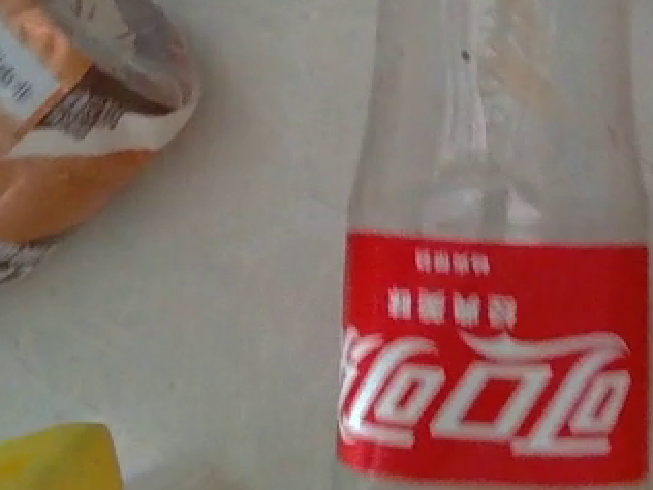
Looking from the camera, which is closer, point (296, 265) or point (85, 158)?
point (85, 158)

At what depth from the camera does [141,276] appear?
23.7 cm

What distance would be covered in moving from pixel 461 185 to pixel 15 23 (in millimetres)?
100

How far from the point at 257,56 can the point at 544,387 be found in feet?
0.406

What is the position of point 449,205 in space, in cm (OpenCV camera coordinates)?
(2.3, -0.7, 15.1)

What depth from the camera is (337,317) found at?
0.717 ft

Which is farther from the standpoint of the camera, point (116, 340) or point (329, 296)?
point (116, 340)

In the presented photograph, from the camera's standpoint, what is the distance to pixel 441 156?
0.502ft

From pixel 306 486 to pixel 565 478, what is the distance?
0.290ft

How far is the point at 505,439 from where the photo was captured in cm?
15.1

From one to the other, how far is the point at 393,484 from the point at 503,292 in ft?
0.137

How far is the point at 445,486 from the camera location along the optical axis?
0.505ft

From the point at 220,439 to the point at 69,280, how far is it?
0.210 ft

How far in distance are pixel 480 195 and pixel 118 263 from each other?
0.126 m

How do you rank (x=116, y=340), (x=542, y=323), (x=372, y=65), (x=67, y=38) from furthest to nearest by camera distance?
(x=116, y=340) → (x=372, y=65) → (x=67, y=38) → (x=542, y=323)

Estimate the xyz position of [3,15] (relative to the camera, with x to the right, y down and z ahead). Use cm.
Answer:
(-6.8, -4.9, 17.3)

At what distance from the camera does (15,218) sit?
0.653 feet

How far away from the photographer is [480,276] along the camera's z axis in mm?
148

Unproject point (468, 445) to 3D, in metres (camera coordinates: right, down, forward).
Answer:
(0.026, 0.036, 0.152)

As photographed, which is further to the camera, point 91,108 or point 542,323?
point 91,108

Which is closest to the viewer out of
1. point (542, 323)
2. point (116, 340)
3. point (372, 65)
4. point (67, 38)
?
point (542, 323)

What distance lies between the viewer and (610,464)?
0.152 metres

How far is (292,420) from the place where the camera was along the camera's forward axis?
0.732 feet
